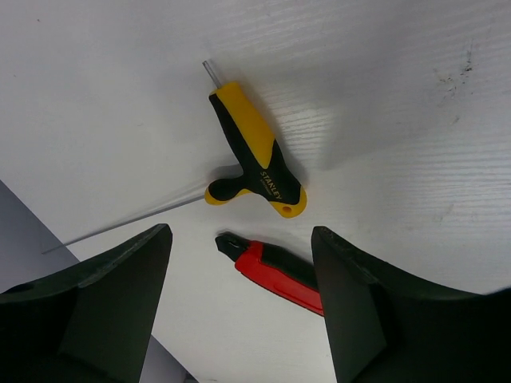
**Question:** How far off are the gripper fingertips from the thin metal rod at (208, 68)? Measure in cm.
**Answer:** 7.6 centimetres

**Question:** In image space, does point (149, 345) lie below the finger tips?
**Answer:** yes

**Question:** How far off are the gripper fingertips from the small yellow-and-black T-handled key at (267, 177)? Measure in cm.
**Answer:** 3.0 centimetres

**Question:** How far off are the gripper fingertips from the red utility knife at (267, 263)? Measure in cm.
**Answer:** 6.3 centimetres

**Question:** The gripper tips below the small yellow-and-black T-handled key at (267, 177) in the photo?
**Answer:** yes

